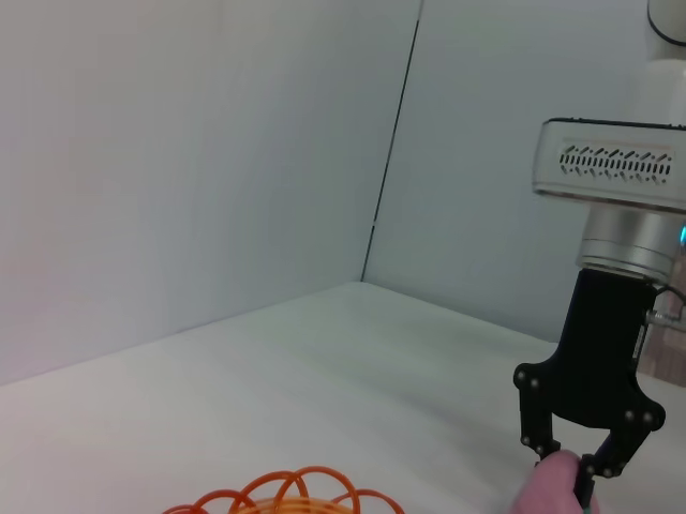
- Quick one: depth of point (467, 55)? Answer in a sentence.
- The depth of point (467, 55) is 84.1 centimeters.
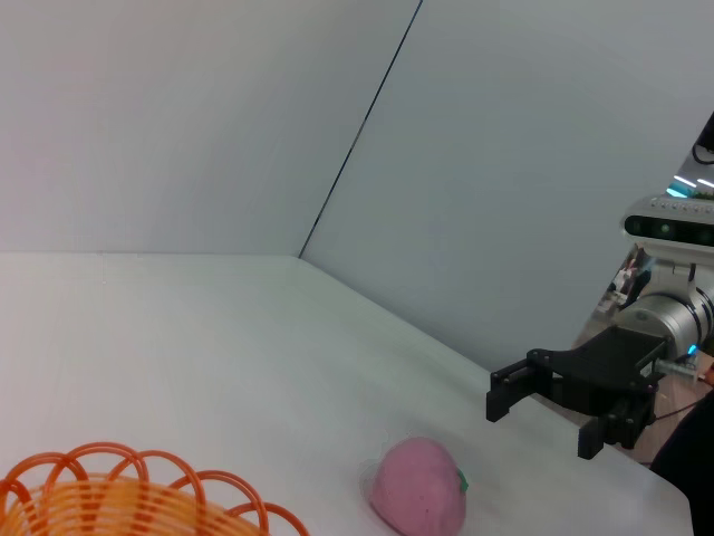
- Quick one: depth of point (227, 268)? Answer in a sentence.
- The depth of point (227, 268) is 75.6 centimeters.
